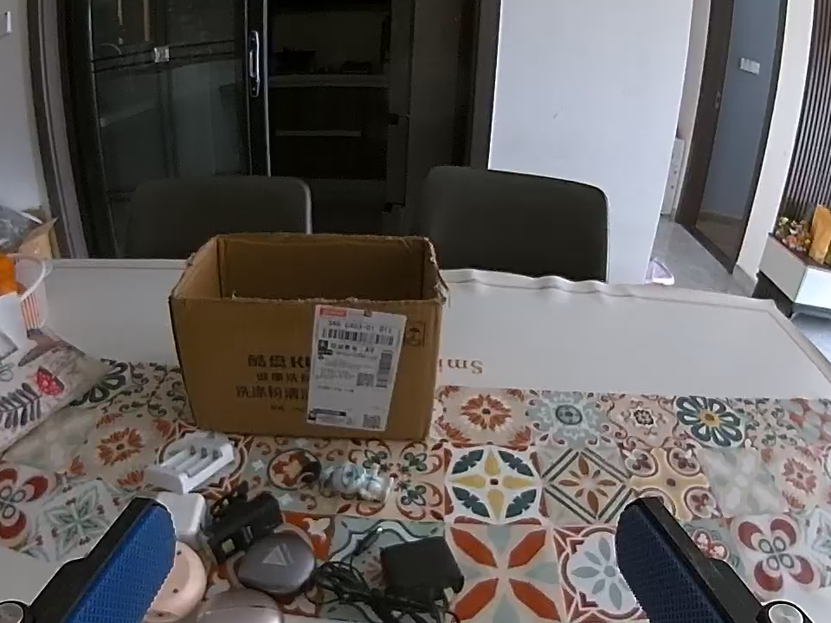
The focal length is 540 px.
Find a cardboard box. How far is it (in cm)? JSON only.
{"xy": [249, 302], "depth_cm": 42.6}
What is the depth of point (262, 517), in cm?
40.6
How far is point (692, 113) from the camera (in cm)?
302.2
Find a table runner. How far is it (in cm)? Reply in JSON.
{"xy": [783, 489], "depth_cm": 45.0}
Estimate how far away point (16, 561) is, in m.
0.356
